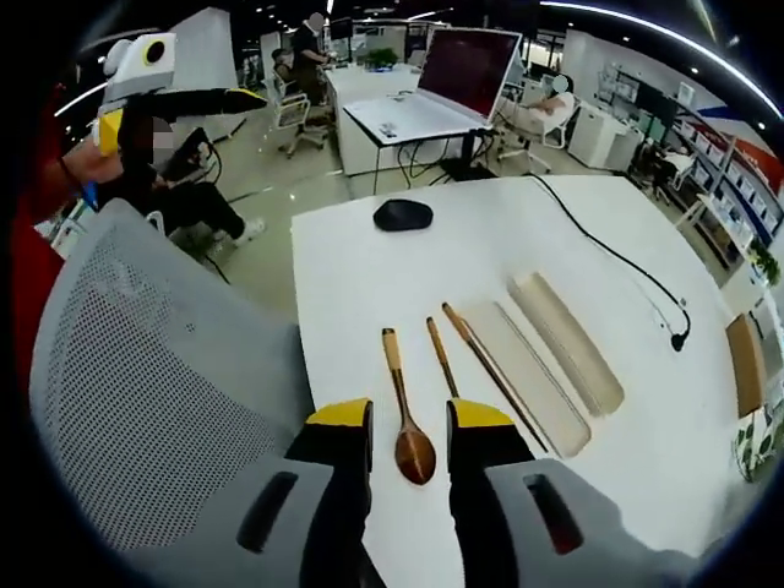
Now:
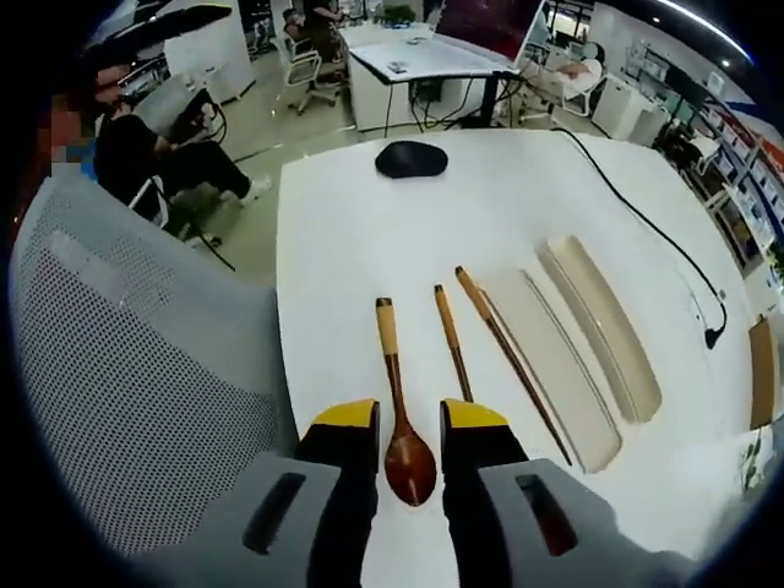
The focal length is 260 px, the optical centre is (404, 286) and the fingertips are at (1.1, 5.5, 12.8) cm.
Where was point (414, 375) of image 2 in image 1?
[414, 385]
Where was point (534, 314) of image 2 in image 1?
[506, 336]
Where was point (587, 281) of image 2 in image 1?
[550, 307]
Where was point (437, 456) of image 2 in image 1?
[441, 451]
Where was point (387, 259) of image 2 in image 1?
[388, 298]
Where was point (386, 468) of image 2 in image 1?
[398, 455]
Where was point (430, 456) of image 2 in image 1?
[430, 445]
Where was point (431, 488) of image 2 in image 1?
[433, 469]
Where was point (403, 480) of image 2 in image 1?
[410, 460]
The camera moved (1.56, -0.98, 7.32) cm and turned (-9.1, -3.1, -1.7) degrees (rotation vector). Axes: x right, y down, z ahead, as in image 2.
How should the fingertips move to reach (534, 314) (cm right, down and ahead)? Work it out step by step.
In image 1: (506, 336)
Lens distortion: too large to triangulate
Estimated depth ≈ 23.6 cm
Right of the camera ≈ 13.0 cm
Down from the camera ≈ 2.8 cm
From the fingertips = (right, down, depth) - fingertips = (13.0, 2.8, 23.6) - (1.1, 5.5, 12.8) = (11.9, -2.7, 10.8) cm
Between the fingers? no
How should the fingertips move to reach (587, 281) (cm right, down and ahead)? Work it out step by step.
In image 1: (550, 307)
Lens distortion: too large to triangulate
Estimated depth ≈ 24.1 cm
Right of the camera ≈ 20.6 cm
Down from the camera ≈ -0.6 cm
From the fingertips = (right, down, depth) - fingertips = (20.6, -0.6, 24.1) - (1.1, 5.5, 12.8) = (19.5, -6.1, 11.3) cm
Between the fingers? no
